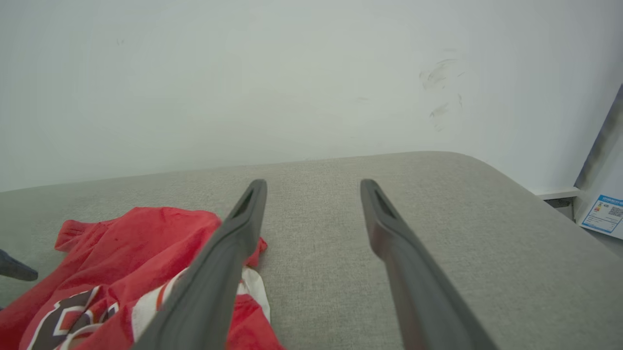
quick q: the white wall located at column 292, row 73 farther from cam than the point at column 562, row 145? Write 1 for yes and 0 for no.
0
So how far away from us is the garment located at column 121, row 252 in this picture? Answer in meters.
Estimated at 0.235 meters.
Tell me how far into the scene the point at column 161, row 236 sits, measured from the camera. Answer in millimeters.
Close to 253 millimeters.
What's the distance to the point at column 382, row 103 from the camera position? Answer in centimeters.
60.2 centimeters, roughly.
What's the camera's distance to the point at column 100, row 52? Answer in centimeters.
The camera is 53.1 centimeters from the point at column 100, row 52.
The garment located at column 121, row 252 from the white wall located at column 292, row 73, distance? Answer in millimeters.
About 481 millimeters.
